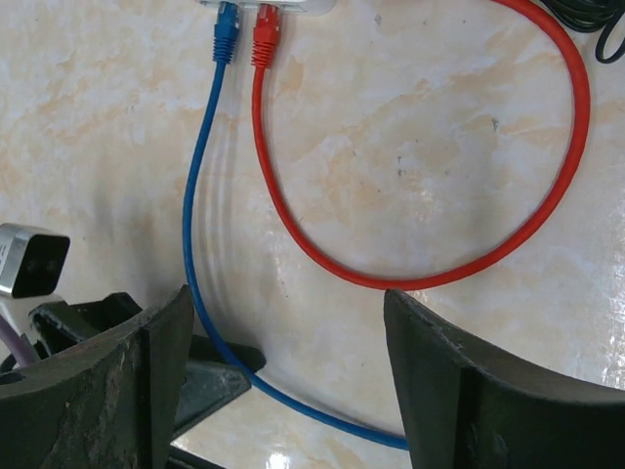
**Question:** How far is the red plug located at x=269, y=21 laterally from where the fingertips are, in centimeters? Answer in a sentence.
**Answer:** For the fingers to line up with the red plug located at x=269, y=21, the hand should shift 1.3 centimeters left.

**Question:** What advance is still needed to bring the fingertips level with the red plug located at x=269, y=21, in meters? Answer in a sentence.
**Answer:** In the gripper's forward direction, the gap from the tips to the red plug located at x=269, y=21 measures 0.172 meters.

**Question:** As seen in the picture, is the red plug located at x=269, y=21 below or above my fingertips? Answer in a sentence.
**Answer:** In the picture, the red plug located at x=269, y=21 is above the fingertips.

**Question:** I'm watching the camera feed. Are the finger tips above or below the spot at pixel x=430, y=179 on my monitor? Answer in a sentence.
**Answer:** The finger tips appear below the spot at pixel x=430, y=179 in the frame.

